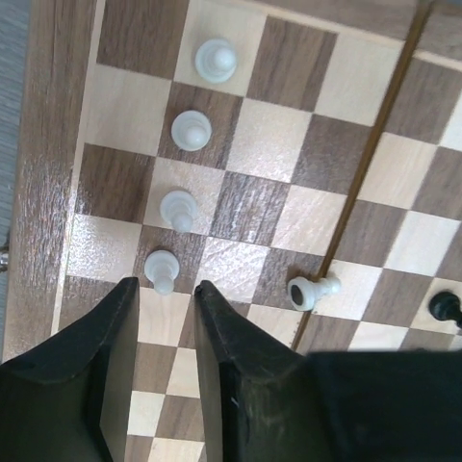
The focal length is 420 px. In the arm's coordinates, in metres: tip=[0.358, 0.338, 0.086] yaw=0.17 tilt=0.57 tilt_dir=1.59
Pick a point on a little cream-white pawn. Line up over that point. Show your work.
Little cream-white pawn: pixel (305, 291)
Going straight down, the gripper lands at: (156, 250)
Gap right in the picture ~ 0.067 m
Gap up in the picture ~ -0.019 m
Picture right, in the arm's axes = (cos(yaw), sin(yaw)) = (cos(0.17), sin(0.17)) = (0.986, 0.169)
Picture up, in the arm's axes = (-sin(yaw), cos(yaw)) = (-0.169, 0.986)
Move = gap right * picture right + gap up * picture up = 0.067 * (0.986, 0.169) + (-0.019) * (-0.169, 0.986) = (0.069, -0.007) m
Goal = tip + move = (0.358, 0.338) + (0.069, -0.007) = (0.427, 0.331) m
Distance to move = sqrt(0.069**2 + (-0.007)**2) = 0.069 m
Already lined up (within 0.02 m)? 0.069 >= 0.02, so no
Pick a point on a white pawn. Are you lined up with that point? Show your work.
White pawn: pixel (161, 267)
Going straight down, the gripper lands at: (156, 250)
Gap right in the picture ~ 0.002 m
Gap up in the picture ~ -0.006 m
Picture right, in the arm's axes = (cos(yaw), sin(yaw)) = (cos(0.17), sin(0.17)) = (0.986, 0.169)
Picture up, in the arm's axes = (-sin(yaw), cos(yaw)) = (-0.169, 0.986)
Move = gap right * picture right + gap up * picture up = 0.002 * (0.986, 0.169) + (-0.006) * (-0.169, 0.986) = (0.003, -0.006) m
Goal = tip + move = (0.358, 0.338) + (0.003, -0.006) = (0.361, 0.332) m
Distance to move = sqrt(0.003**2 + (-0.006)**2) = 0.007 m
Lined up (within 0.02 m)? 0.007 < 0.02, so yes
